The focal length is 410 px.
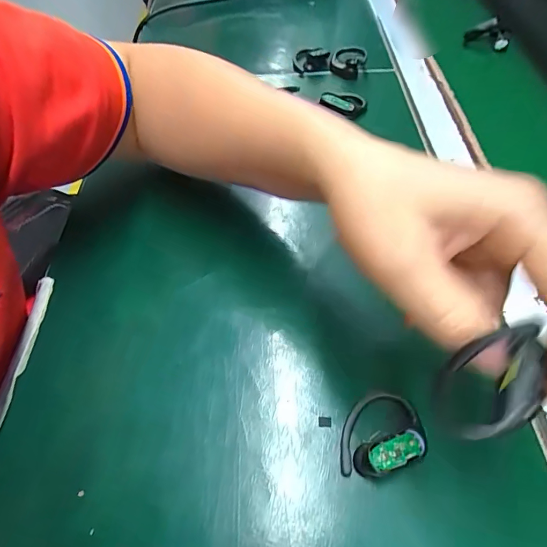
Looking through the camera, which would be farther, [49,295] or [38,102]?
[49,295]

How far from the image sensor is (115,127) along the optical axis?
260mm

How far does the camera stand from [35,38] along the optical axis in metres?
0.215

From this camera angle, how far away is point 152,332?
25.6 cm

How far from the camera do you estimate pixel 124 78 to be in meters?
0.262

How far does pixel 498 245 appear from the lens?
0.144 metres

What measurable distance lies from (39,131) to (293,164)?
0.472 ft

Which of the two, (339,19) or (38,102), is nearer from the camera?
(38,102)

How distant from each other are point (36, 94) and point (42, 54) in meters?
0.021

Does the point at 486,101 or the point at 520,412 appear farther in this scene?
the point at 486,101

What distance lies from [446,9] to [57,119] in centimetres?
74.0

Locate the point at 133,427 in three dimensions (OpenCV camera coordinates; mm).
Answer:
(-76, 84, 222)

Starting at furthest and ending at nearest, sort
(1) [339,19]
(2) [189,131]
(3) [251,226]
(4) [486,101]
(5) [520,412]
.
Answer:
(4) [486,101] → (1) [339,19] → (3) [251,226] → (2) [189,131] → (5) [520,412]

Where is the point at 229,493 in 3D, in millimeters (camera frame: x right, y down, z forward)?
(-22, 109, 203)

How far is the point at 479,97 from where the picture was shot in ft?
1.977

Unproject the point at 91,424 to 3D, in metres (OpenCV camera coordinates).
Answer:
(-0.101, 0.084, 0.225)

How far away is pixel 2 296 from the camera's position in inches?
8.90

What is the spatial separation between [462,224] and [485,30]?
47.7 cm

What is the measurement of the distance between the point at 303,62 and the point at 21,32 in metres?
0.319

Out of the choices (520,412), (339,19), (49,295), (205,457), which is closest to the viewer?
(520,412)

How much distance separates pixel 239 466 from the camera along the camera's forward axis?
0.209m

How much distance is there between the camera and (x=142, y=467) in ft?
0.689

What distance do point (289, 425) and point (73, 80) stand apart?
227 mm
